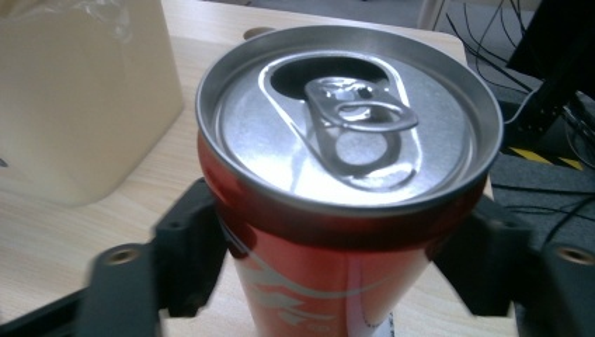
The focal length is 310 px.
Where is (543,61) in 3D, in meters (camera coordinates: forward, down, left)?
(1.205, -0.433, -0.988)

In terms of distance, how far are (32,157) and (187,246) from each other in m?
0.169

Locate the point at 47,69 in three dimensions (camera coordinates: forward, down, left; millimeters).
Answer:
(153, -51, 127)

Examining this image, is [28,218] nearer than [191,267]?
No

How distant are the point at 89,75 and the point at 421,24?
1.822 m

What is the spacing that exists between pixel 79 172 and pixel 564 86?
1474 millimetres

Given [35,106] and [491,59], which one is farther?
[491,59]

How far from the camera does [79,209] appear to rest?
21.1 cm

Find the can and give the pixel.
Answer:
(330, 280)

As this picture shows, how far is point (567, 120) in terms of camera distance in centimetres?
124.3

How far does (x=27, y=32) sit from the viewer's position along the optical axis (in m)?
0.140

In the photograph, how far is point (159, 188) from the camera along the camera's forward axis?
22.4 centimetres

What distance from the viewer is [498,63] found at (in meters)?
1.643

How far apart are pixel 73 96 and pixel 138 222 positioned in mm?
87

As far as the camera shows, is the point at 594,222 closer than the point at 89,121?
No

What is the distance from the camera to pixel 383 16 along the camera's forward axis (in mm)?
2094

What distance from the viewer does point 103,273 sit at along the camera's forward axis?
5.9 centimetres

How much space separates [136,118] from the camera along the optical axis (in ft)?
0.734
